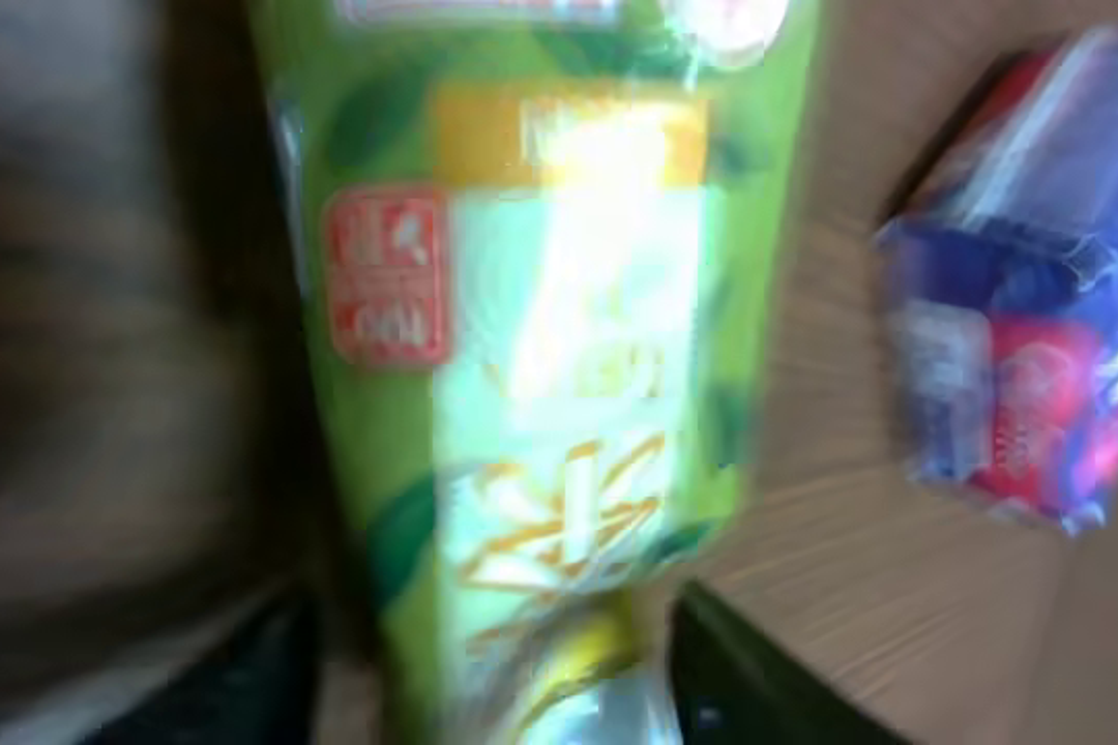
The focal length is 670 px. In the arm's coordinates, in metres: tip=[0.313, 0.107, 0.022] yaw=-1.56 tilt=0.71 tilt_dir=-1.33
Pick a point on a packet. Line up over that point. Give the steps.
Packet: at (1021, 241)
Going straight down, the gripper lands at: (491, 615)
Offset right in the image ≈ 0.175 m
Offset up in the image ≈ 0.044 m
Image right, in the arm's axes = (cos(yaw), sin(yaw)) = (cos(-1.56), sin(-1.56)) = (0.011, -1.000)
Image up, in the arm's axes = (-sin(yaw), cos(yaw)) = (1.000, 0.011)
Move = offset right × image right + offset up × image up = 0.175 × (0.011, -1.000) + 0.044 × (1.000, 0.011) = (0.046, -0.175) m
Goal = tip + move = (0.313, 0.107) + (0.046, -0.175) = (0.359, -0.068) m
Distance to move = √(0.046² + (-0.175)²) = 0.181 m
Already lined up (within 0.02 m)? 0.181 ≥ 0.02, so no
